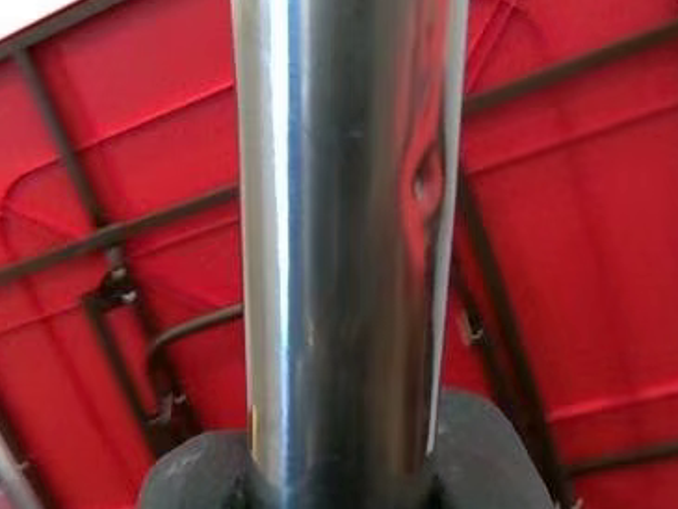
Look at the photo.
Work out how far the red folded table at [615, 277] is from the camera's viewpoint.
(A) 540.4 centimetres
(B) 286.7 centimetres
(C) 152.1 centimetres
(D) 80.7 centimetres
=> (D) 80.7 centimetres
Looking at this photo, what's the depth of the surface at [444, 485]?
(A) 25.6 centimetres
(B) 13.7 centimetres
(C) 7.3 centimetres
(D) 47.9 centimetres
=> (C) 7.3 centimetres
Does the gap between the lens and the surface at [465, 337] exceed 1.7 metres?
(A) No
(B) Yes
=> (A) No
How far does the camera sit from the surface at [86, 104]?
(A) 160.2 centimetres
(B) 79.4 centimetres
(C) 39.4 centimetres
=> (B) 79.4 centimetres
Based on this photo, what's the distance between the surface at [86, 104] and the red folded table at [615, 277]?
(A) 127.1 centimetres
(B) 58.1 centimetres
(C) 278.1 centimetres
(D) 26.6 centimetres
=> (B) 58.1 centimetres
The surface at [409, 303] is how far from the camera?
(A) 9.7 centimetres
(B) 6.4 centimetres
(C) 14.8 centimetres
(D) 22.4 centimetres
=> (B) 6.4 centimetres
